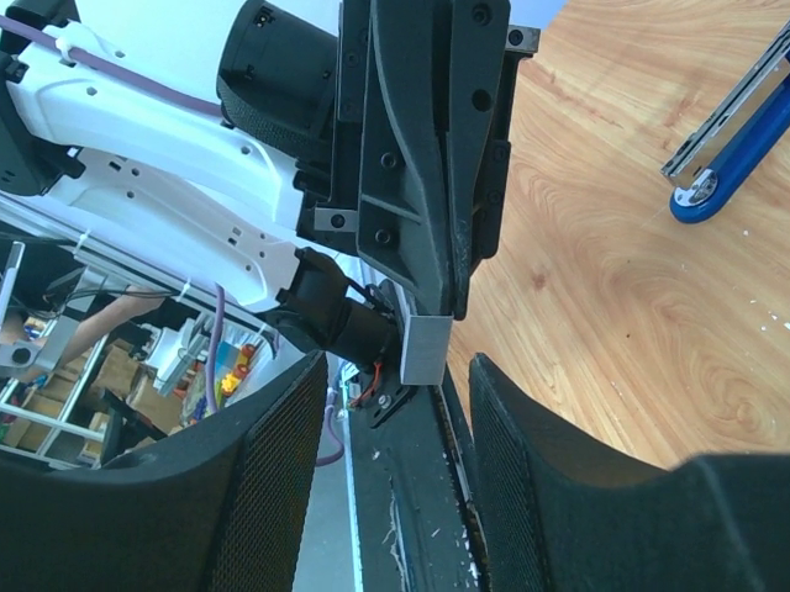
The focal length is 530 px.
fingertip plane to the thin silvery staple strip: 6 millimeters
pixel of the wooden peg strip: Can't see any wooden peg strip
